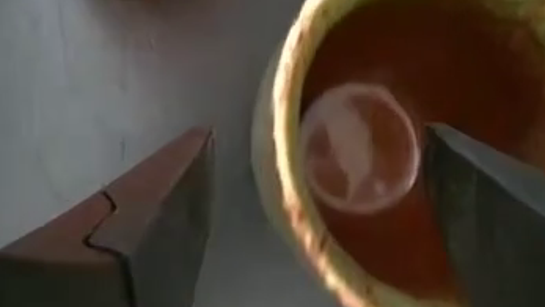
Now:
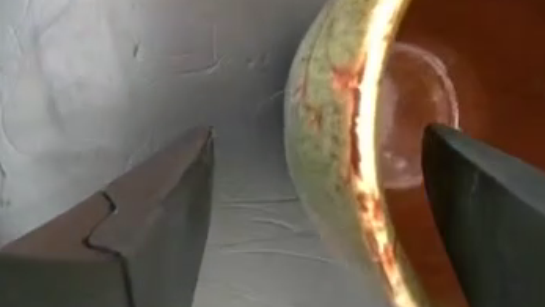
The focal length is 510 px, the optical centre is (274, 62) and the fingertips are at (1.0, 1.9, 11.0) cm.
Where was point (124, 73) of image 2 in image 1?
[114, 163]
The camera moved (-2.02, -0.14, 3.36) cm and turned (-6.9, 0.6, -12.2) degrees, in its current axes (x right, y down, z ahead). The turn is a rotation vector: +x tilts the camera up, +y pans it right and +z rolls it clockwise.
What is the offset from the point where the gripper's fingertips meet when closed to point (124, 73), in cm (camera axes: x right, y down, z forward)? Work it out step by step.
Match in image 1: (114, 163)
Lens distortion: small
With the camera's turn undone = (114, 163) rotated by (6.9, -0.6, 12.2) degrees = (99, 65)
Parallax in x = 99 − 124 = -25 px
Pixels from centre = 99 − 274 = -175 px
Depth = (focal length × move right − pixels from centre × move ahead) ÷ parallax = (510 × (-2.02) − (-175) × 3.36) ÷ (-25) = (-1030.2 − (-588)) ÷ (-25) = -442.2 ÷ (-25) = 17.7 cm
Right of the camera = (x − centre x) × depth ÷ focal length = (124 − 274) × 17.7 ÷ 510 = -5.2 cm
Down from the camera = (y − centre y) × depth ÷ focal length = (73 − 62) × 17.7 ÷ 510 = 0.4 cm
Offset = (right, down, depth) − fingertips = (-5.2, 0.4, 17.7) − (1.0, 1.9, 11.0) = (-6.2, -1.5, 6.7) cm
Between the fingers? no
